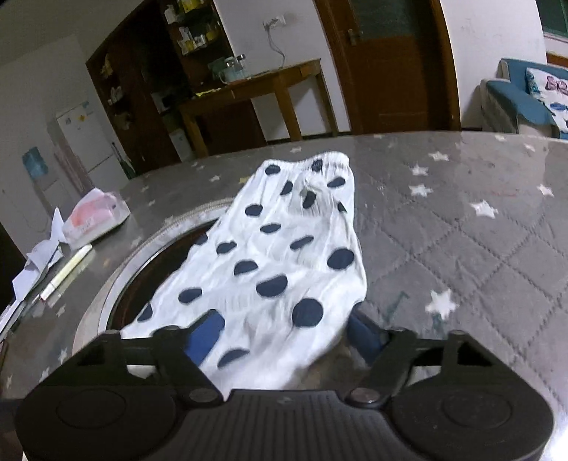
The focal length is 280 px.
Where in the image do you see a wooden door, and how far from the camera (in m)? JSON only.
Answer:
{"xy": [392, 58], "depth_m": 1.672}

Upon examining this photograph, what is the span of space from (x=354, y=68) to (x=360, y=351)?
223.9cm

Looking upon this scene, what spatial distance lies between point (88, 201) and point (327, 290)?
452 mm

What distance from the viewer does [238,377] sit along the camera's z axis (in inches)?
4.81

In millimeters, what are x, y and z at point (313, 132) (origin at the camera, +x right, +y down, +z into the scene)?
(241, -820, 2176)

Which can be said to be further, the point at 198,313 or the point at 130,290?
the point at 130,290

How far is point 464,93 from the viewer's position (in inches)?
55.60

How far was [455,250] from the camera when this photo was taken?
18.0cm

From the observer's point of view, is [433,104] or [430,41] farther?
[433,104]

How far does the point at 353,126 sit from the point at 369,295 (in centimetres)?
208.5

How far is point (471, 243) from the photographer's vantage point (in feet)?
0.583

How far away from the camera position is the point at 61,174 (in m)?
2.474

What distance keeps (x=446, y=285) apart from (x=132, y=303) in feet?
0.957

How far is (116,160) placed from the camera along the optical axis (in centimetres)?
288.5

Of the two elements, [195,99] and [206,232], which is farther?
[195,99]

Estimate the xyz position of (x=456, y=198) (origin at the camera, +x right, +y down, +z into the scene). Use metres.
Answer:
(0.165, -0.033, 0.226)

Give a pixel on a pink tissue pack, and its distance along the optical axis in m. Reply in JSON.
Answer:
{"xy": [95, 214], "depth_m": 0.392}

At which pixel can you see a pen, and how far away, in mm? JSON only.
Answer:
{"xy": [65, 273], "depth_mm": 361}

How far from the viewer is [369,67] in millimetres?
1792

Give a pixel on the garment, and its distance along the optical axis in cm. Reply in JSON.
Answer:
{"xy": [284, 251], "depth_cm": 23.1}

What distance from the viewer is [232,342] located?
0.162 metres
